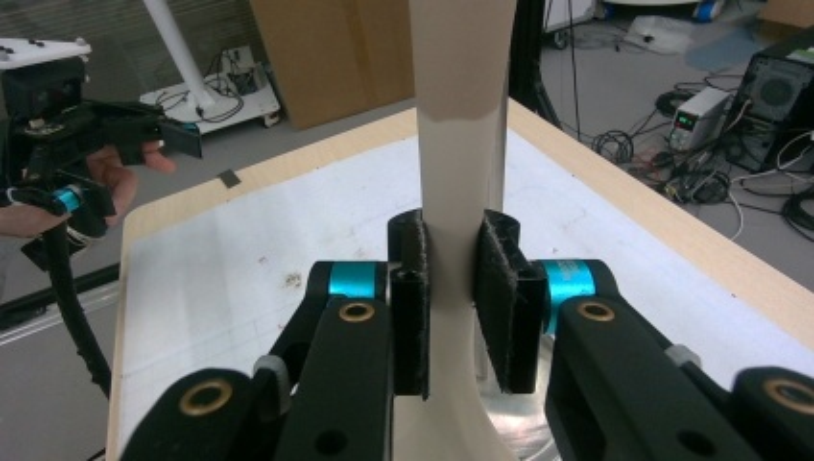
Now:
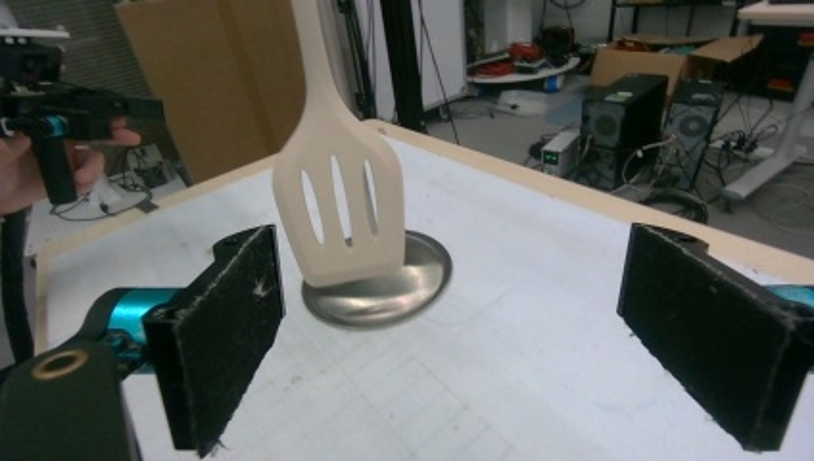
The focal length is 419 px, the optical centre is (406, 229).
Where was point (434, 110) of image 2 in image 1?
[551, 34]
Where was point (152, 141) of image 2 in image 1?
[245, 41]
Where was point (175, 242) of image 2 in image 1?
[253, 254]
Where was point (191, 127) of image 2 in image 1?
[283, 37]
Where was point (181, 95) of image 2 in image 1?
[276, 0]
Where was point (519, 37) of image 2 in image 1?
out of view
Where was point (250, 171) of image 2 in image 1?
[340, 149]
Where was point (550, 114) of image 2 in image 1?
[692, 53]
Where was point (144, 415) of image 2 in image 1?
out of view
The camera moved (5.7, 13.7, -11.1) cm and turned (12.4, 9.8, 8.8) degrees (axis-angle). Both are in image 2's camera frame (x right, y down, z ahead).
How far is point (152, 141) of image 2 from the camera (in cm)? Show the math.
Same point in image 1: (245, 41)
Lens distortion: small
Without the rotation = (245, 41) rotated by (-12.4, -9.8, -8.8) degrees = (149, 162)
Shift in y = 162 - 141 = 21 px
Pixels from centre = 162 - 229 = -67 px
Depth = (focal length * move down - pixels from centre * move ahead) / shift = (419 * 13.7 - (-67) * (-11.1)) / 21 = (5740.3 - 743.7) / 21 = 4996.6 / 21 = 237.9 cm
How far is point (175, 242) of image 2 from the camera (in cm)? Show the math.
Same point in image 1: (253, 254)
Lens distortion: small
Without the rotation = (253, 254) rotated by (-12.4, -9.8, -8.8) degrees = (170, 387)
Shift in y = 387 - 242 = 145 px
Pixels from centre = 387 - 229 = 158 px
Depth = (focal length * move down - pixels from centre * move ahead) / shift = (419 * 13.7 - 158 * (-11.1)) / 145 = (5740.3 - (-1753.8)) / 145 = 7494.1 / 145 = 51.7 cm
